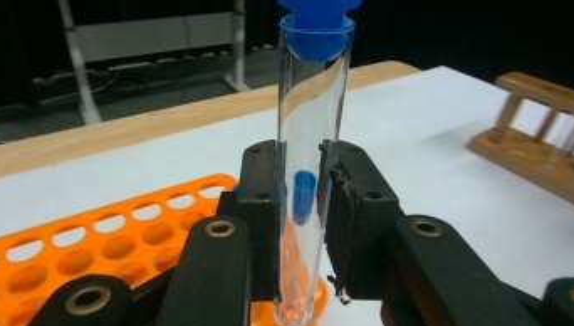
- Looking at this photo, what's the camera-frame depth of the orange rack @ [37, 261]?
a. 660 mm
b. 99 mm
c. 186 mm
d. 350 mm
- c. 186 mm
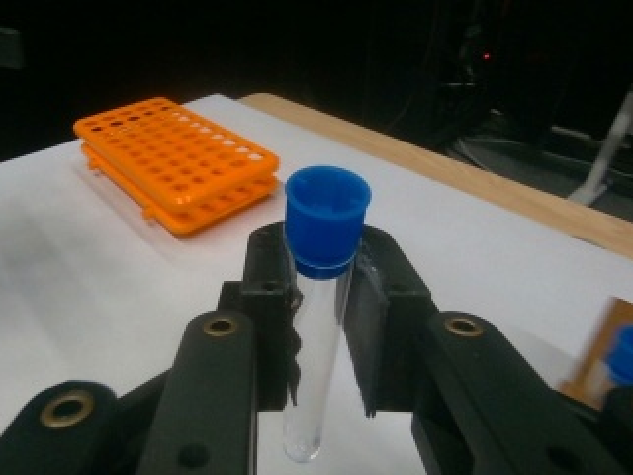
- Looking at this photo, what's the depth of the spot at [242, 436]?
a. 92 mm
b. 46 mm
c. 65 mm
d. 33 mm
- b. 46 mm
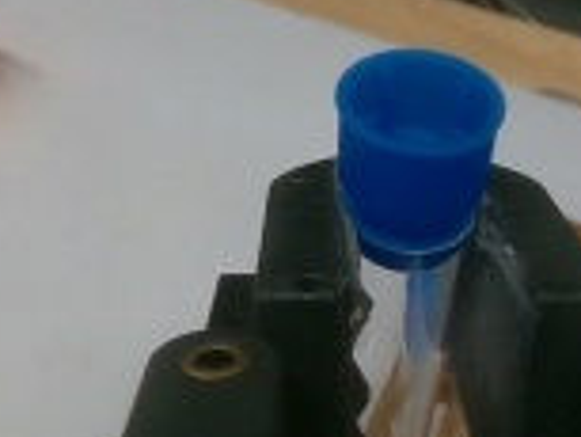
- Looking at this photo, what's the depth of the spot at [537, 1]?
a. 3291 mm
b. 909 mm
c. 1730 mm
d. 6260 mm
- c. 1730 mm
